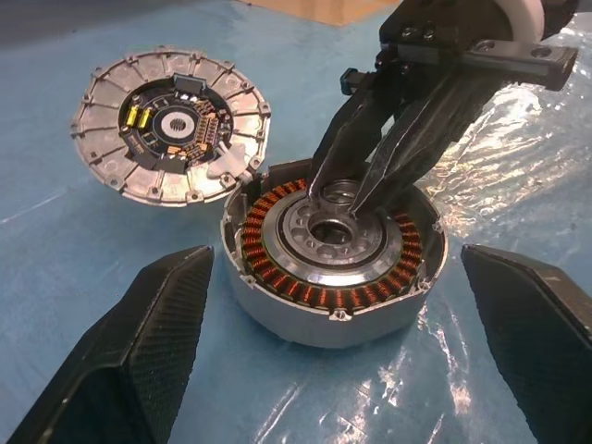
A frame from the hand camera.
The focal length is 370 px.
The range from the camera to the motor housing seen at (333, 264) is 0.14 meters.
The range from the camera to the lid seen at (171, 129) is 0.17 meters.
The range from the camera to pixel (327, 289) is 0.14 meters.
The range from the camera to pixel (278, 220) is 0.16 meters.
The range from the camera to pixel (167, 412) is 0.07 meters.
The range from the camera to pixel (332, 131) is 0.17 meters.
